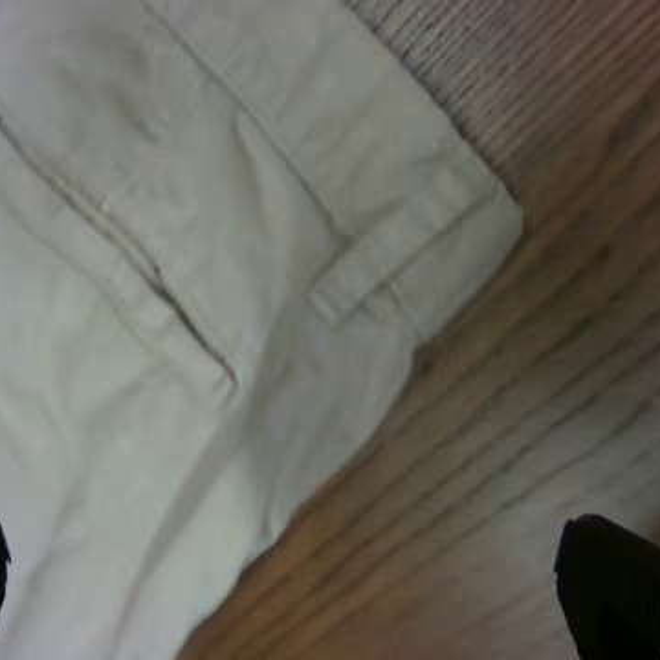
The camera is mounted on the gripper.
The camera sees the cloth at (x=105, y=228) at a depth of 20.8 cm.
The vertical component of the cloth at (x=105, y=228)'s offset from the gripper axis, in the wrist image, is 1.6 cm up.
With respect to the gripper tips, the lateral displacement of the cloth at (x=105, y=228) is 6.2 cm to the left.
